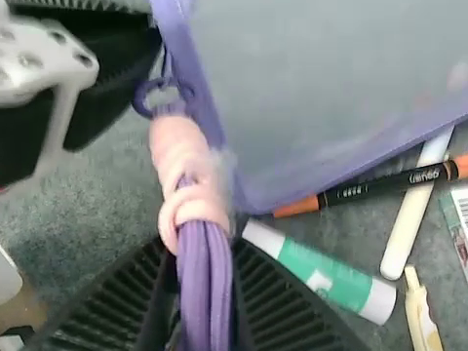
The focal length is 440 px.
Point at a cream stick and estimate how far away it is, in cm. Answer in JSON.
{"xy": [422, 325], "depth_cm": 22.1}
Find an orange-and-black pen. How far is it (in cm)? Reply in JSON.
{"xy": [414, 178], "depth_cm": 25.2}
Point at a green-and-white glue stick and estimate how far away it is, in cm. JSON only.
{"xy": [321, 273], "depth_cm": 22.2}
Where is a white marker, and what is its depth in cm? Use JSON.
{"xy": [412, 214], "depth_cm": 24.3}
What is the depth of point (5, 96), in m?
0.104
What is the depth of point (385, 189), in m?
0.252
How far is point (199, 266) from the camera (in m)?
0.105
